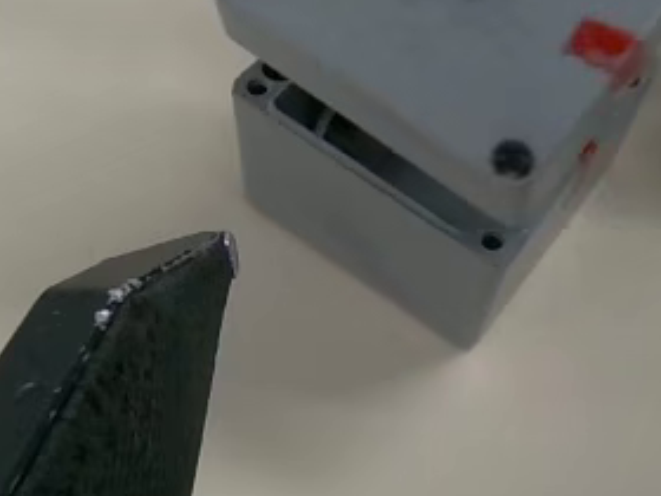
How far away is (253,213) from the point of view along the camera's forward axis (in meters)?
0.226

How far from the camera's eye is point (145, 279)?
8.2 cm

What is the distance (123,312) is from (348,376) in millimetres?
133

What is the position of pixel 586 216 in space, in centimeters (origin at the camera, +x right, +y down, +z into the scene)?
(6.4, -0.8, 22.7)

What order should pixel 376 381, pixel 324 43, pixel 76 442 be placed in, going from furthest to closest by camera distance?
1. pixel 376 381
2. pixel 324 43
3. pixel 76 442

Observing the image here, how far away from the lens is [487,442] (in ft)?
0.646

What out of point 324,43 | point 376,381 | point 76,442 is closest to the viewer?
point 76,442

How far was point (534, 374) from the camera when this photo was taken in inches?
8.07

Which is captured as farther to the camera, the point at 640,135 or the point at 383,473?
the point at 640,135

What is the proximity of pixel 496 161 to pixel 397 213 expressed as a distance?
0.039 m

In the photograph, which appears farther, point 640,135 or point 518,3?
point 640,135

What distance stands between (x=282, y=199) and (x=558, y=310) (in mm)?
68

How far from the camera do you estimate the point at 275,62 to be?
0.553ft

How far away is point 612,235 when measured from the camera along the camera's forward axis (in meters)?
0.224

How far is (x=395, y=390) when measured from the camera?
20.4 cm

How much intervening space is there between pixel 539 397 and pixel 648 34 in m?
0.085

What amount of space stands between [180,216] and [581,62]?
10.8cm

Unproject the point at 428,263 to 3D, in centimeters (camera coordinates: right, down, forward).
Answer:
(2.0, 0.3, 19.0)

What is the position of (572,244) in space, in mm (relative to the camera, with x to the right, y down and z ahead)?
(59, -1, 222)

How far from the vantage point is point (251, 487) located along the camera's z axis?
0.191 meters

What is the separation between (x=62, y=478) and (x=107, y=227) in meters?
0.162

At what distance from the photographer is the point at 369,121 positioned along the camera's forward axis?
0.160 metres
